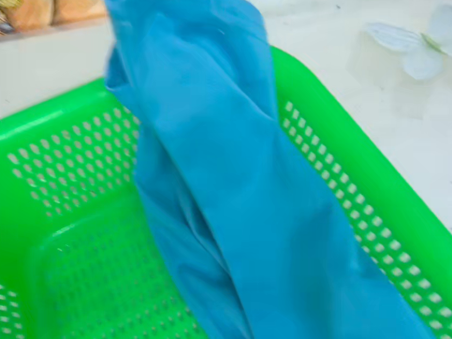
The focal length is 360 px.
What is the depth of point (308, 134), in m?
0.236
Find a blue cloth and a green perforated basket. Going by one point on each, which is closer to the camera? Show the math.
Blue cloth: at (298, 309), depth ~ 21.2 cm
Green perforated basket: at (22, 260), depth ~ 27.8 cm
Compare the depths: 21.2 < 27.8
Answer: blue cloth
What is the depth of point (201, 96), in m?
0.216
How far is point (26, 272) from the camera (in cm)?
27.8
